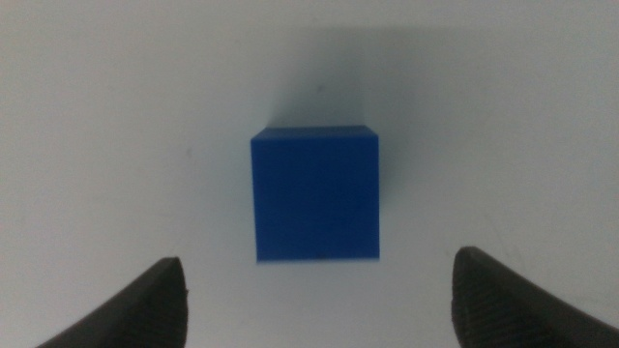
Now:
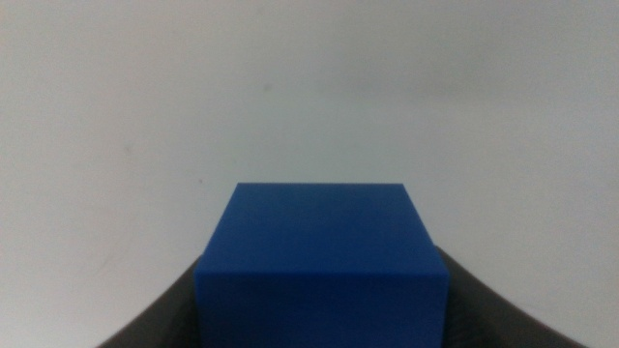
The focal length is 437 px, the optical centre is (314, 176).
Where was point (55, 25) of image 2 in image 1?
[123, 28]
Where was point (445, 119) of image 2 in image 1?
[507, 110]
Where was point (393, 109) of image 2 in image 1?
[455, 102]
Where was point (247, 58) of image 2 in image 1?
[311, 55]
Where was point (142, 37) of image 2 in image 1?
[209, 37]
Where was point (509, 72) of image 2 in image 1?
[568, 63]
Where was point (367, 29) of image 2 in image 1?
[429, 24]
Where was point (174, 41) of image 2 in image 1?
[240, 40]
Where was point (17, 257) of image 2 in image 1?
[76, 262]
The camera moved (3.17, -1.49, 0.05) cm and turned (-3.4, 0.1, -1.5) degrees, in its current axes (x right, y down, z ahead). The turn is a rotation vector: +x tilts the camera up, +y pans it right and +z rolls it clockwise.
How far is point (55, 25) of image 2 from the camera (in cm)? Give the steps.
Match in image 1: (123, 28)
Lens distortion: small
Without the rotation = (123, 28) rotated by (3.4, -0.1, 1.5) degrees = (122, -7)
Parallax in x = 122 - 55 = 67 px
Pixels from centre = 122 - 314 = -192 px
Depth = (focal length * move right - pixels from centre * move ahead) / parallax = (437 * 3.17 - (-192) * 0.05) / 67 = (1385.29 - (-9.6)) / 67 = 1394.89 / 67 = 20.8 cm
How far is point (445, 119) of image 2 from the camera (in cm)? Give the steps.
Match in image 1: (507, 110)
Lens distortion: small
Without the rotation = (507, 110) rotated by (3.4, -0.1, 1.5) degrees = (510, 88)
Parallax in x = 510 - 445 = 65 px
Pixels from centre = 510 - 314 = 196 px
Depth = (focal length * move right - pixels from centre * move ahead) / parallax = (437 * 3.17 - 196 * 0.05) / 65 = (1385.29 - 9.8) / 65 = 1375.49 / 65 = 21.2 cm
